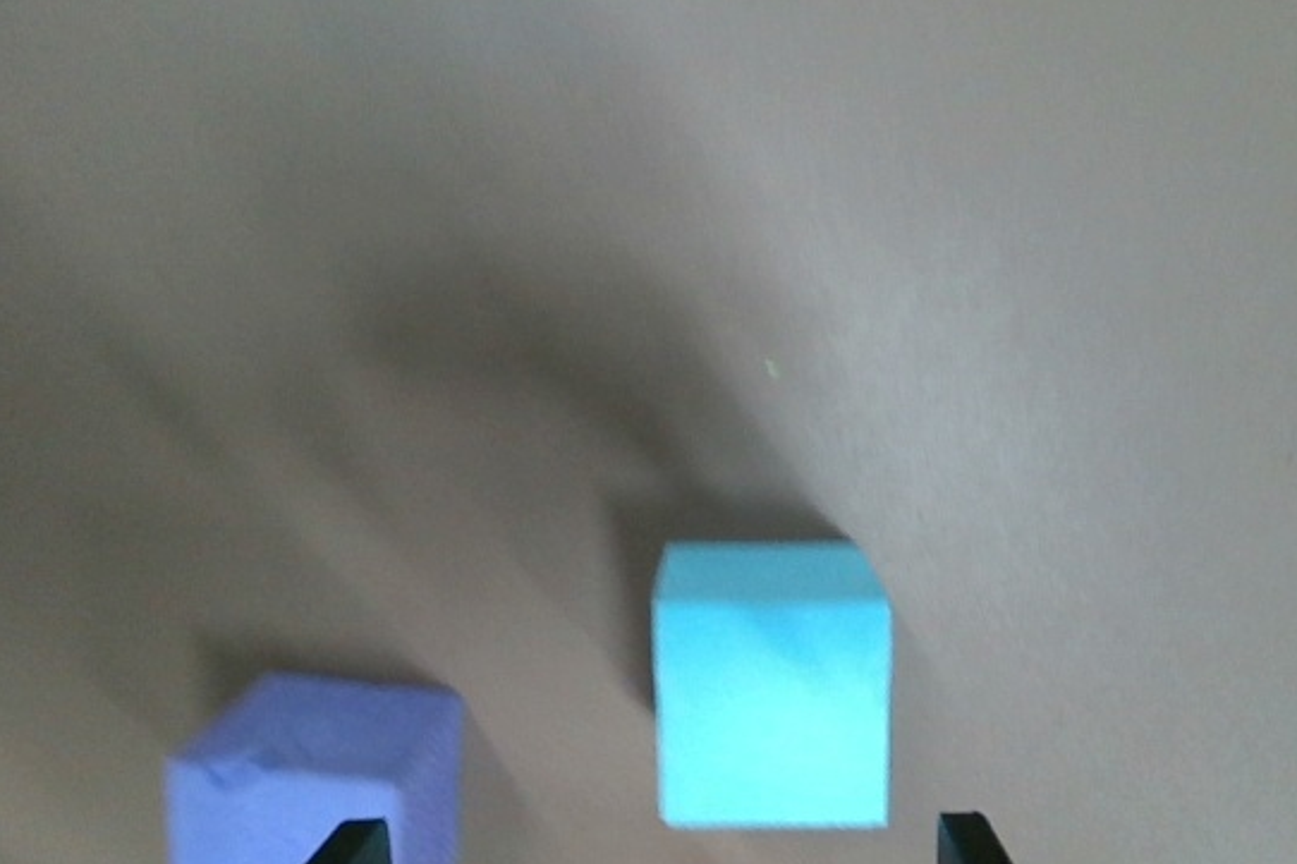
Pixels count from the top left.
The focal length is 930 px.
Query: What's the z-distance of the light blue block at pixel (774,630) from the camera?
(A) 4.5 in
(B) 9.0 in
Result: B
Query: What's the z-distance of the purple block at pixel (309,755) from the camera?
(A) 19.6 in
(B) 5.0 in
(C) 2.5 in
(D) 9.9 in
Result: D
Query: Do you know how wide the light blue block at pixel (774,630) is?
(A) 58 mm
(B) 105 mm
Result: A
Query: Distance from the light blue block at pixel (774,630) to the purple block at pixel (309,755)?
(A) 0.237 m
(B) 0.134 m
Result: B
